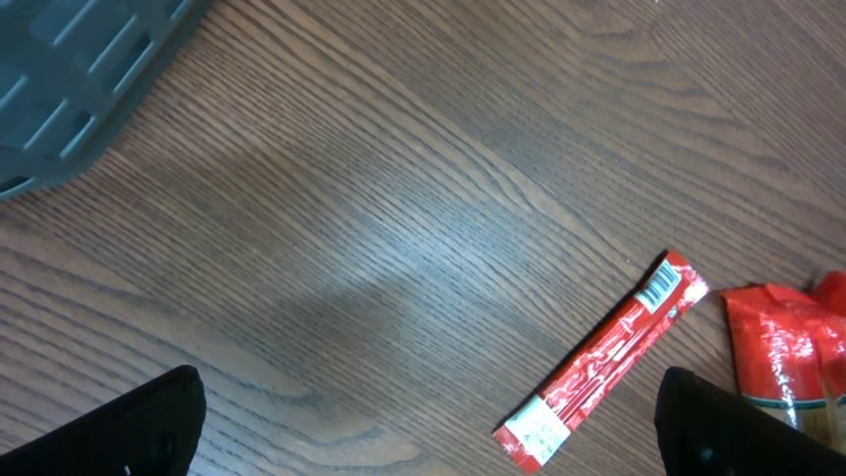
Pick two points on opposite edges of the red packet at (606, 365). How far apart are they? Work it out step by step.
Actual size ≈ 2.8 cm
Edges: (585, 345), (619, 378)
Apparent size = √((619 - 585)² + (378 - 345)²) = 47 px
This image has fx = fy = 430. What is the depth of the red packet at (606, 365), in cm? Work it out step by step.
Depth = focal length · actual size / apparent size = 430 · 2.8 / 47 = 25.6 cm
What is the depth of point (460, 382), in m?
0.235
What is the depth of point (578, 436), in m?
0.250
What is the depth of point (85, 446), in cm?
6.4
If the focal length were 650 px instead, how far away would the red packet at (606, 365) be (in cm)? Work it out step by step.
Depth = focal length · actual size / apparent size = 650 · 2.8 / 47 = 38.7 cm
